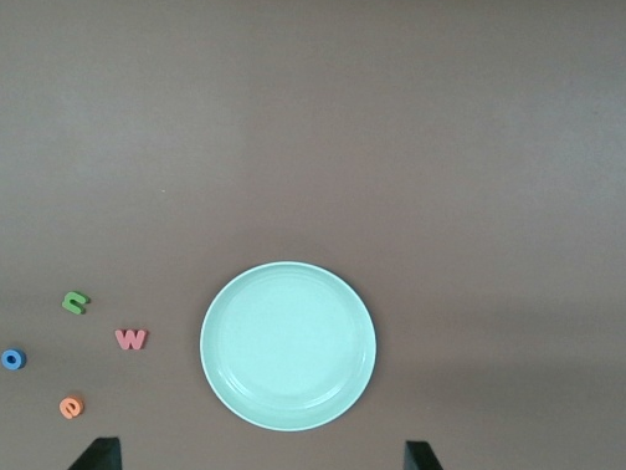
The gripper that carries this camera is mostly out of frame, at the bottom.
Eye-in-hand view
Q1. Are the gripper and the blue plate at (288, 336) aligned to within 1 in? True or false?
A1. False.

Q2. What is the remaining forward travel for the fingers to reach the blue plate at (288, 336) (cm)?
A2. Approx. 39.0 cm.

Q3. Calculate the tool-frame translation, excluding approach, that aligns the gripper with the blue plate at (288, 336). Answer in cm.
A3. Right: 0.3 cm, then down: 5.4 cm.

